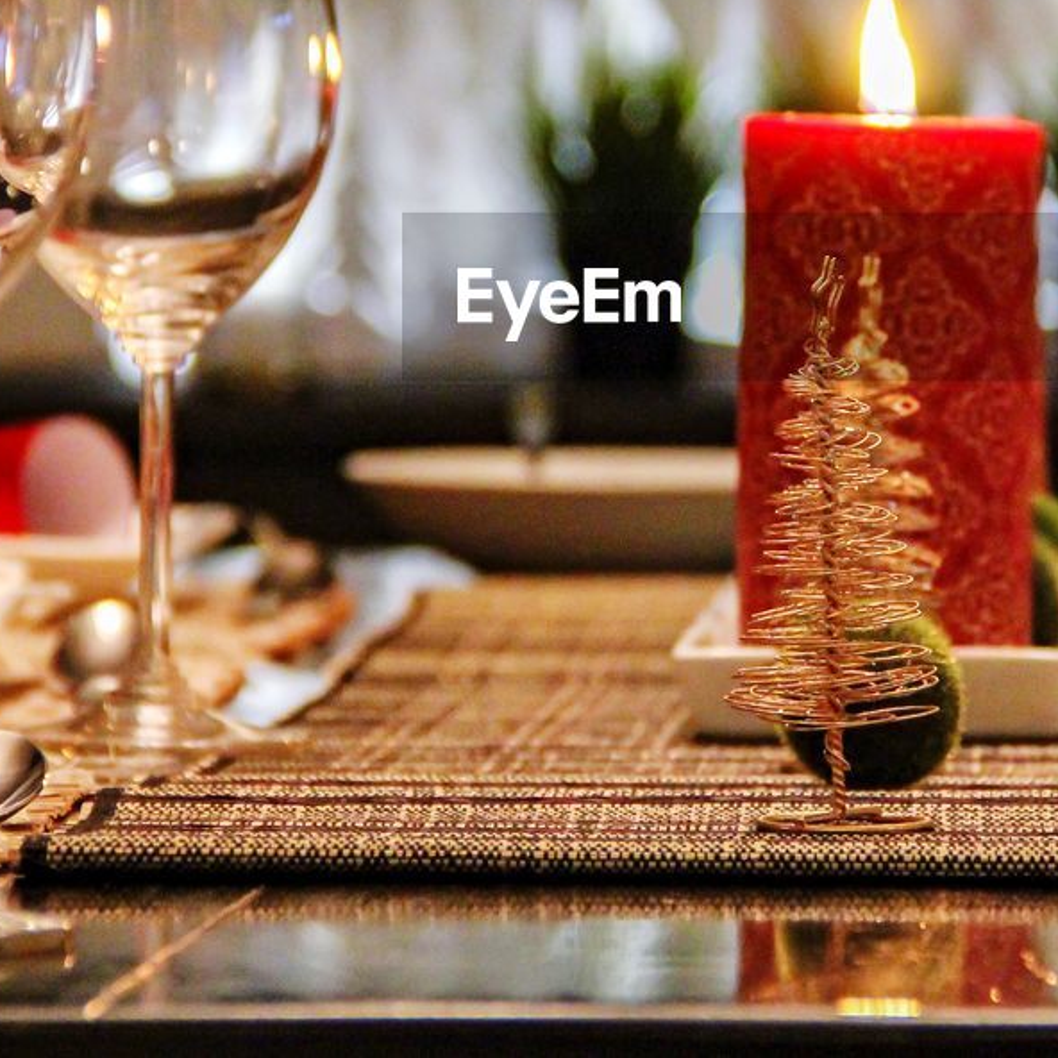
Please estimate how far the white plate at (987, 680) lies from the lit candle at (924, 315). Measure in millimeters. Roughly is fine. ~86mm
If you stretched a string from pixel (930, 251) straight to the textured table runner at (674, 805), how long would it be, in millimeters? Roughly is fine. ~158mm
How far away does the wire christmas tree ornament at (835, 585) sit from the point where this was shot, in millimeters? Roughly is fine. ~900mm
